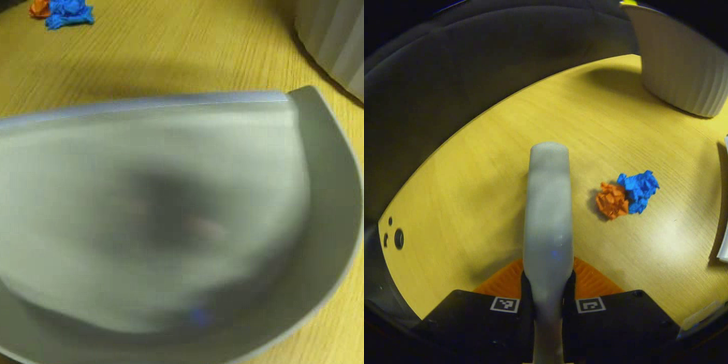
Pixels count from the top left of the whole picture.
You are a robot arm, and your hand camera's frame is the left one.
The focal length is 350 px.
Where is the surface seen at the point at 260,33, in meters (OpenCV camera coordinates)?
(0.067, -0.136, 0.251)

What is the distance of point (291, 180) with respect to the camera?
16.6cm

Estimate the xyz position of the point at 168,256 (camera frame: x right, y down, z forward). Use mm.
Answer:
(-6, 39, 156)

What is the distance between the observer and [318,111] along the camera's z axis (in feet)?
0.536

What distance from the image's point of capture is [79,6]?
23.8cm

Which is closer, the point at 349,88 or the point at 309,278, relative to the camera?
the point at 309,278

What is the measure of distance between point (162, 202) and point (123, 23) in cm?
18.7

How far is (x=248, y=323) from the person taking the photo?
130 millimetres

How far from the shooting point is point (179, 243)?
0.159 meters

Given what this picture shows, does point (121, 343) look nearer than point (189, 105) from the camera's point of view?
Yes

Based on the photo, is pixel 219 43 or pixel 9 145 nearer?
pixel 9 145

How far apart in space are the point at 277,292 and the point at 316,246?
0.092 feet

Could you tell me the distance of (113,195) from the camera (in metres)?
0.167

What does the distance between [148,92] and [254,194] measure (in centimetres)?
10.6

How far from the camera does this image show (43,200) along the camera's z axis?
166 millimetres

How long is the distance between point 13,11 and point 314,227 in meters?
0.328

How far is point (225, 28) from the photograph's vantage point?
252 mm

